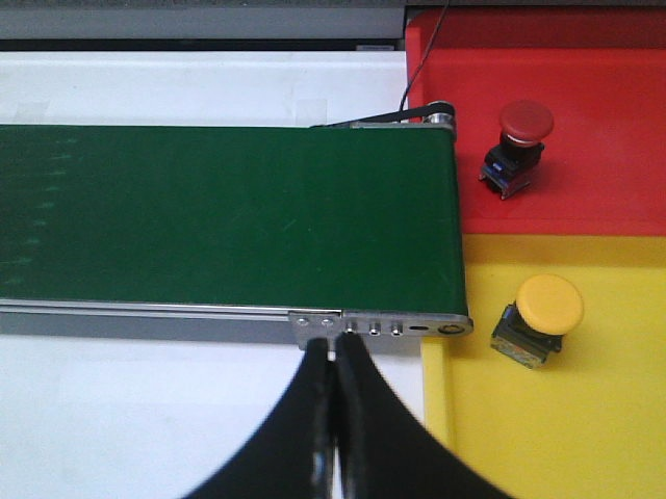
Can I get the width of the red button at (526, 120)?
(A) 0.010 meters
(B) 0.019 meters
(C) 0.037 meters
(D) 0.070 meters
Answer: C
Roughly how far is the yellow tray at (572, 428) from the yellow button at (548, 301) in the actual scene?
(A) 0.046 meters
(B) 0.210 meters
(C) 0.447 meters
(D) 0.099 meters
Answer: D
Which of the red tray at (590, 62) and the red button at (526, 120) is at the front, depth-wise?
(A) the red button
(B) the red tray
Answer: A
